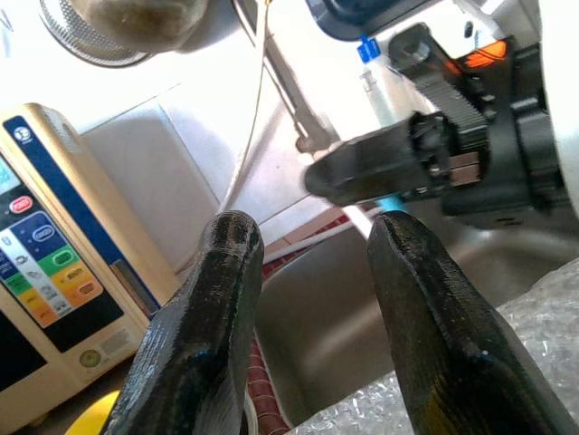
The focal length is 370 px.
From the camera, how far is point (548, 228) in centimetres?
47.7

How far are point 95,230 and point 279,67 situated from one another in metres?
0.346

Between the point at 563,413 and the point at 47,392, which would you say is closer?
the point at 563,413

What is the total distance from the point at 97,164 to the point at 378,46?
1.393 feet

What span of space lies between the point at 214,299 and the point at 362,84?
1.815 feet

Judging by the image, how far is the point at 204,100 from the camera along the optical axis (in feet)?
1.763

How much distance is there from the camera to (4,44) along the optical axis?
47.5 cm

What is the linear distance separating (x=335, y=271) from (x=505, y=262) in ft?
0.785

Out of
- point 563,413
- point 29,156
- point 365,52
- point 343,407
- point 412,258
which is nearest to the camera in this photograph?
point 563,413

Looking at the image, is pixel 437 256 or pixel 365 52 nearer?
pixel 437 256

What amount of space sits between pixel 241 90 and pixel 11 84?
0.303 metres

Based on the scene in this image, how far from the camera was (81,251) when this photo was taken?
0.365m

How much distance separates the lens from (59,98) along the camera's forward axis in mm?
495

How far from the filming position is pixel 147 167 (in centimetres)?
52.9

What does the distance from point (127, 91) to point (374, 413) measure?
0.517 metres

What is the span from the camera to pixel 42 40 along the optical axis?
48.2cm

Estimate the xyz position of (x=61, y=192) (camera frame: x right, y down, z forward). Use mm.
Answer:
(-224, -26, 355)

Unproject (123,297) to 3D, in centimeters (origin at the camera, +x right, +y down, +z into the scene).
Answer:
(-17.5, 8.2, 38.0)

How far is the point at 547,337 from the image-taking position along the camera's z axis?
153 mm

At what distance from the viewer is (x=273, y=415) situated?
0.252m

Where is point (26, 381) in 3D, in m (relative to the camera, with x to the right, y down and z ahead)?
(-0.263, 0.162, 0.362)

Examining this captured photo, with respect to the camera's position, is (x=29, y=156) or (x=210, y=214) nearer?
(x=29, y=156)

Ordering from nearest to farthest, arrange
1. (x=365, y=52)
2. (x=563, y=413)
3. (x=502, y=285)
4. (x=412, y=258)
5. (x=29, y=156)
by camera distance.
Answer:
(x=563, y=413) < (x=412, y=258) < (x=29, y=156) < (x=502, y=285) < (x=365, y=52)
